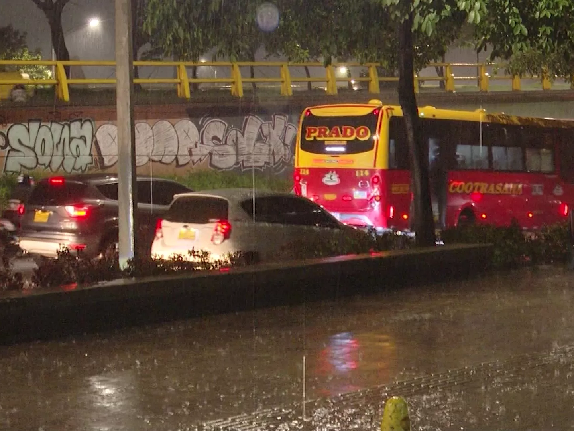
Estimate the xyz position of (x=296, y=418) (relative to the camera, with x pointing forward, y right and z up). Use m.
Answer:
(6.99, 0.07, -1.44)

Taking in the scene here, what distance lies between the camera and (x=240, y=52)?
16198mm

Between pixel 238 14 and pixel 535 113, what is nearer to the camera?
pixel 238 14

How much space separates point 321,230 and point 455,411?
828cm

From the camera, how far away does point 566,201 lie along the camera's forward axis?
959 inches

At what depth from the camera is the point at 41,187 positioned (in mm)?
14877

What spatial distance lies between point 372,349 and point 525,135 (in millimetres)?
15441

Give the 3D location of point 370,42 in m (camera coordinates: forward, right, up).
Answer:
(16.72, 1.42, 2.93)

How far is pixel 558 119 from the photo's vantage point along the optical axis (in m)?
25.9

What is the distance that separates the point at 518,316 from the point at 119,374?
17.4 feet

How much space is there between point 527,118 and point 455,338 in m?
15.1

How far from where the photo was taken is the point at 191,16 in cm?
1539

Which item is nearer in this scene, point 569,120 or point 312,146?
point 312,146

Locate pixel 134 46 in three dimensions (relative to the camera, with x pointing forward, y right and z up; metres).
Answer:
(24.55, -3.81, 4.23)

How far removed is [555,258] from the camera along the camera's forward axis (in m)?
17.8

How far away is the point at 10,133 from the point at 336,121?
23.3 feet

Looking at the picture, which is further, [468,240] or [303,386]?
[468,240]

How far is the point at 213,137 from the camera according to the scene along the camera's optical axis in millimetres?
23346

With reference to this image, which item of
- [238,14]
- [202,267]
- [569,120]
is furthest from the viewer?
[569,120]

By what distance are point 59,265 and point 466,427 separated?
5937 mm

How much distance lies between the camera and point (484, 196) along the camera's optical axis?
73.9 ft

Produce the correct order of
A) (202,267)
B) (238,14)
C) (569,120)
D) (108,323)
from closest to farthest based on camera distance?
1. (108,323)
2. (202,267)
3. (238,14)
4. (569,120)

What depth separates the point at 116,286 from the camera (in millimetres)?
10610
